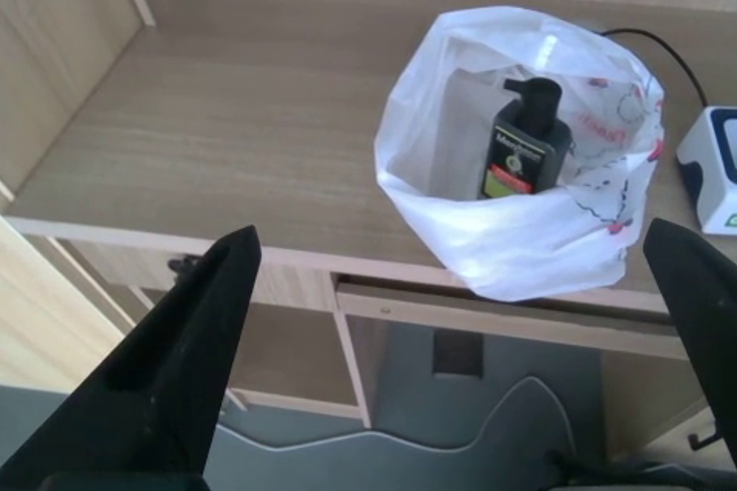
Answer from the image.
Q: Check whether the width of the bag is under 60 cm. (Y/N)
A: Y
Q: Depth of the bottle from the viewer? Answer in cm.
A: 42.2 cm
Q: How far does the camera sit from the bag? Answer in cm.
A: 40.0 cm
